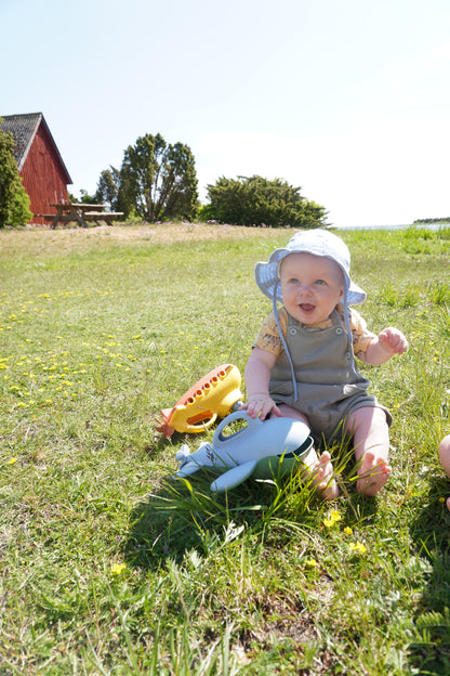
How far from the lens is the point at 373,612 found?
4.07 ft

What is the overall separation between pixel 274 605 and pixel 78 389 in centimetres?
218

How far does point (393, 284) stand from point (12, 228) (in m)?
16.9

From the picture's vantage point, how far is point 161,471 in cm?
210

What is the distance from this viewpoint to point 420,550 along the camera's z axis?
1425 millimetres

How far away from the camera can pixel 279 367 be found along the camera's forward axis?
226 cm

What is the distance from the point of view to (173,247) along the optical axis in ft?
40.7

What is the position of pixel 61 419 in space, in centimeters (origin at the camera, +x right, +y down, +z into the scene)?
(-100, 50, 263)

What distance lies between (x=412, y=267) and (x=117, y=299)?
16.6 ft

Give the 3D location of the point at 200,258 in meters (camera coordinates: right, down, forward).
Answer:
(-0.59, -1.94, 10.54)

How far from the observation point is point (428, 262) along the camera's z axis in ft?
25.7

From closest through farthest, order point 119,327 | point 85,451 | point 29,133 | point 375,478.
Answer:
point 375,478 < point 85,451 < point 119,327 < point 29,133

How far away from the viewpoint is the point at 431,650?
3.71ft

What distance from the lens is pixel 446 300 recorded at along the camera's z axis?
447 cm

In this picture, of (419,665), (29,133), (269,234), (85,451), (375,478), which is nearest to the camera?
(419,665)

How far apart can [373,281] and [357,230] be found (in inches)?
459

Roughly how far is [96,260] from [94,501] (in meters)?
9.37

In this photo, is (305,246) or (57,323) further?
(57,323)

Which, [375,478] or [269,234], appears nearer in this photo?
[375,478]

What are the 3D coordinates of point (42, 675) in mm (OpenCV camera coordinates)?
(-486, 899, 1152)

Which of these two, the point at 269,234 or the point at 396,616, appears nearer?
the point at 396,616

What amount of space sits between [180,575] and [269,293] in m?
1.42

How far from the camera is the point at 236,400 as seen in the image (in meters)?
2.57
